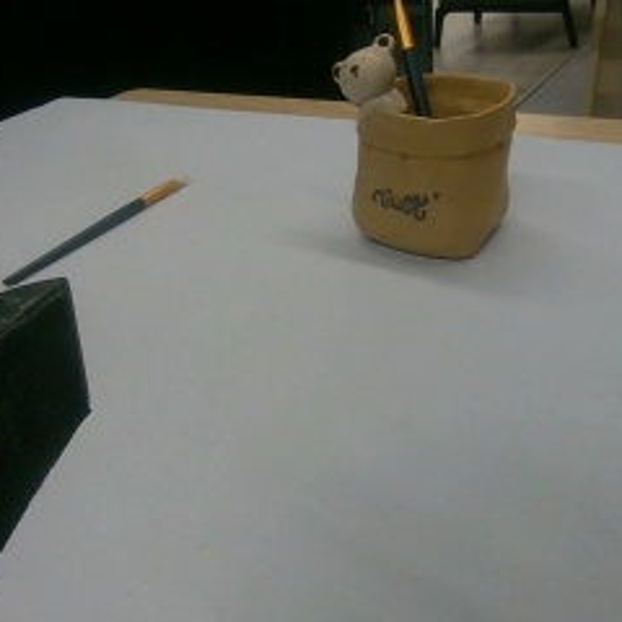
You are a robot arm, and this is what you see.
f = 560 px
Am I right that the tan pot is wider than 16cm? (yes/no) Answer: no
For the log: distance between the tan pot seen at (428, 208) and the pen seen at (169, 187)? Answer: 21.8cm
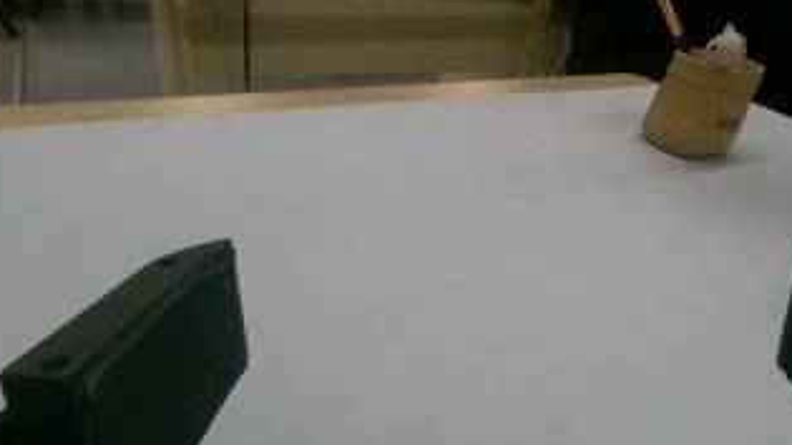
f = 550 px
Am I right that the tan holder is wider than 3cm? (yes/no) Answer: yes
